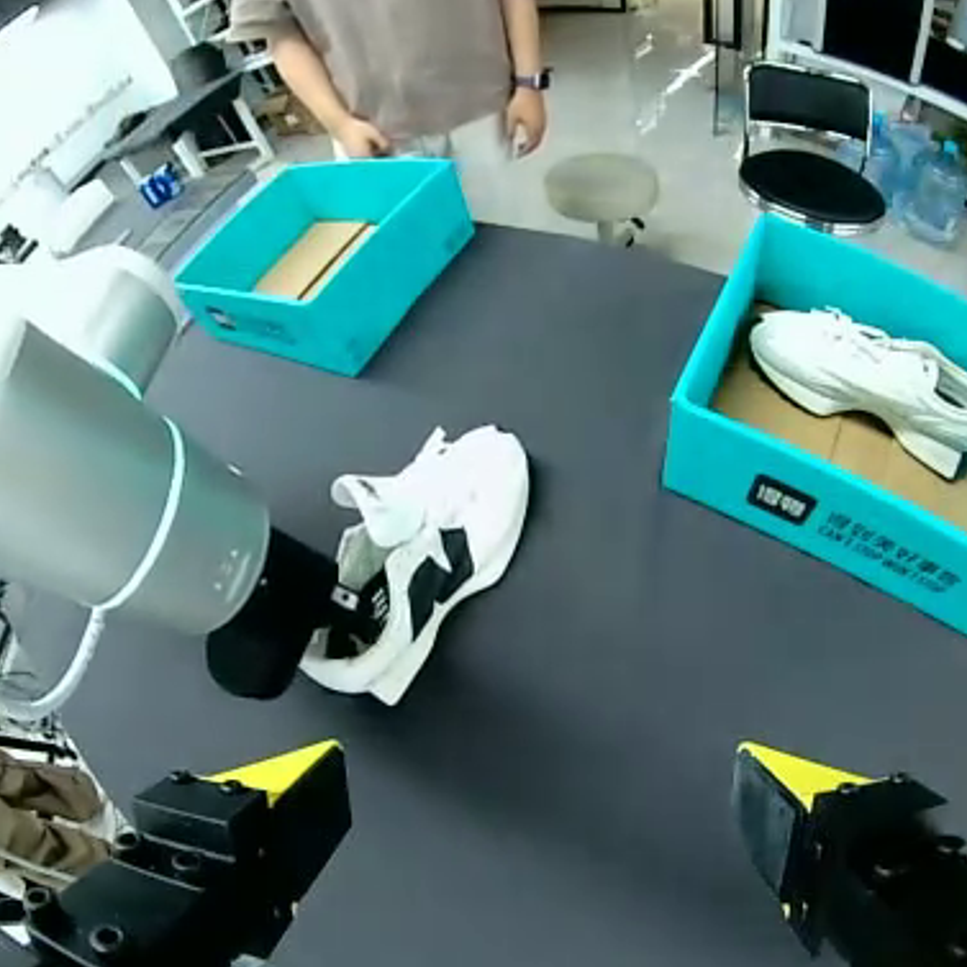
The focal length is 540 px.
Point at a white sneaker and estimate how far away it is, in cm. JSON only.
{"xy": [432, 542], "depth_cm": 45.2}
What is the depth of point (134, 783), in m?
0.50
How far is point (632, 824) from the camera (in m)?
0.42
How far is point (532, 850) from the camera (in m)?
0.43
